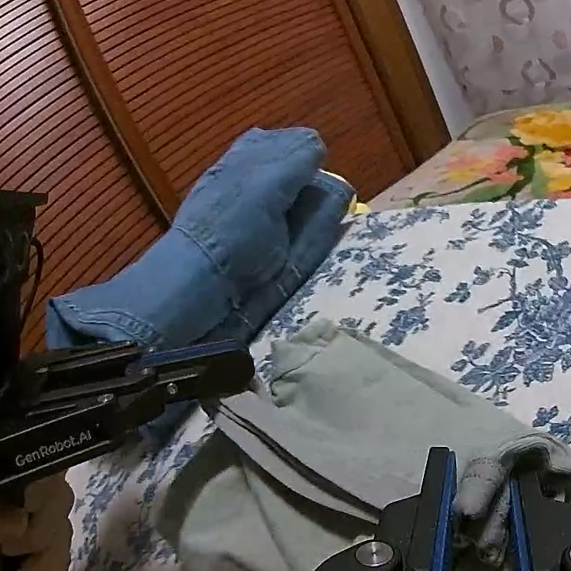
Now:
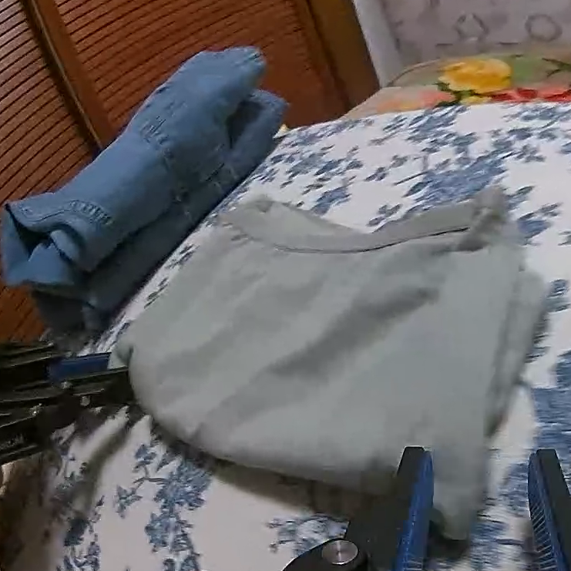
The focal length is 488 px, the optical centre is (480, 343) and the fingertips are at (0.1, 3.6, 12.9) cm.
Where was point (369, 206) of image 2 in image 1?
[451, 340]
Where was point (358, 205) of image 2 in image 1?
[439, 337]
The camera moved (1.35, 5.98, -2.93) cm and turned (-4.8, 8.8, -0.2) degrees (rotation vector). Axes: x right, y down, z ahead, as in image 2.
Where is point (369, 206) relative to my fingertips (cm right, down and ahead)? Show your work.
In image 1: (451, 340)
Lens distortion: small
Without the rotation = (451, 340) rotated by (4.8, -8.8, 0.2) degrees = (374, 298)
Parallax in y = 298 - 206 = 92 px
Pixels from centre = 298 - 343 = -45 px
Depth = (focal length * move down - pixels from centre * move ahead) / parallax = (488 * 5.98 - (-45) * (-2.93)) / 92 = (2918.24 - 131.85) / 92 = 2786.39 / 92 = 30.3 cm
Right of the camera ≈ -7.2 cm
Down from the camera ≈ -9.0 cm
Offset = (right, down, depth) - fingertips = (-7.2, -9.0, 30.3) - (0.1, 3.6, 12.9) = (-7.3, -12.6, 17.4) cm
Between the fingers? no
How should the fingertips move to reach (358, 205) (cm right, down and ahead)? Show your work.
In image 1: (439, 337)
Lens distortion: too large to triangulate
Depth ≈ 29.7 cm
Right of the camera ≈ -7.8 cm
Down from the camera ≈ -8.9 cm
Offset = (right, down, depth) - fingertips = (-7.8, -8.9, 29.7) - (0.1, 3.6, 12.9) = (-7.9, -12.5, 16.8) cm
Between the fingers? no
